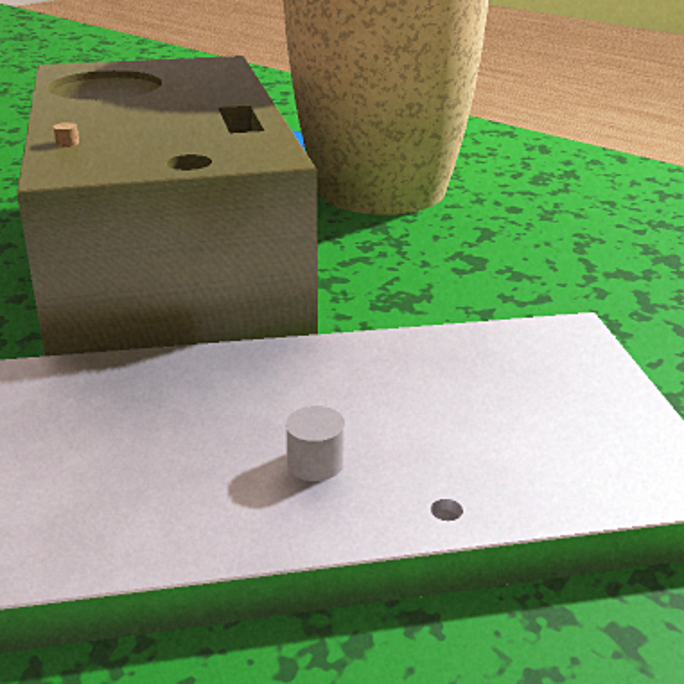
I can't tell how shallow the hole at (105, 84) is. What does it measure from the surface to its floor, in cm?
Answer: 0.3
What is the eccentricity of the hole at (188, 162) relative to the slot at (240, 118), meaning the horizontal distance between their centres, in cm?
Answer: 5.0
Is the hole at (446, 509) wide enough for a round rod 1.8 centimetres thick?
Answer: No.
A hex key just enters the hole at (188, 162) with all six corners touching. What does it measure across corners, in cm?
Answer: 1.5
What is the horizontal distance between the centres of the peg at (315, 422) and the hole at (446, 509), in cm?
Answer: 3.9
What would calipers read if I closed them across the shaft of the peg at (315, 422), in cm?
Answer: 1.6
